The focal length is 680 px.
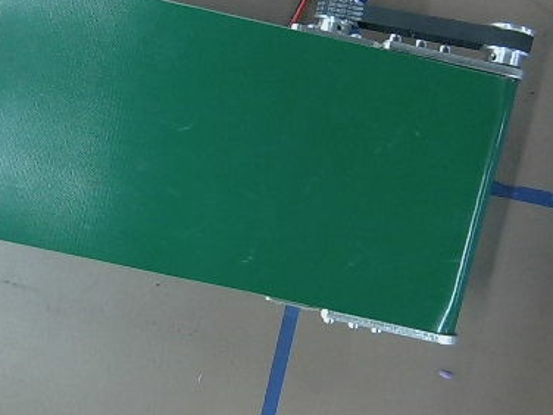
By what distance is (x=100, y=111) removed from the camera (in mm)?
372

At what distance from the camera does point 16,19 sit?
0.366 m

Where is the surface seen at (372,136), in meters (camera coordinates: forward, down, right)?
(0.377, -0.040, 0.053)

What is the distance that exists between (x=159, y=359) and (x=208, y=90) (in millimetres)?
195

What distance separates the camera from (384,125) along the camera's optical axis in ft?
1.235

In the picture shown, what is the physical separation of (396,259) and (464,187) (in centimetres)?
5.5

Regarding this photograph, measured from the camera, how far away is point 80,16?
366mm

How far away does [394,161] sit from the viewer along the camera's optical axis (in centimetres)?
37.9

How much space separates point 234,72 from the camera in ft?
1.217

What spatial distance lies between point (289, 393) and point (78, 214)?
19.4 centimetres

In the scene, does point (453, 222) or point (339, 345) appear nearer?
point (453, 222)

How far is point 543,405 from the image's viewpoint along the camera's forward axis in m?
0.472

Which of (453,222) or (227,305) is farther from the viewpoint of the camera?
(227,305)

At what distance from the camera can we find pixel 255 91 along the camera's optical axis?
0.373 meters

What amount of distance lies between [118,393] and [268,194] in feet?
0.623

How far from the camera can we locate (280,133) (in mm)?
376

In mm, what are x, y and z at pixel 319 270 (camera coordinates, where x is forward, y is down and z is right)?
(384, 35, 24)

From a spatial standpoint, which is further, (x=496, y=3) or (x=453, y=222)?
(x=496, y=3)

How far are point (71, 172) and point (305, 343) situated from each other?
7.66 inches

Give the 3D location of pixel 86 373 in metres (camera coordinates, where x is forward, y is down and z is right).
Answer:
(0.463, 0.113, -0.130)

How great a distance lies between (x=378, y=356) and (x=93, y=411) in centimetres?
19.9
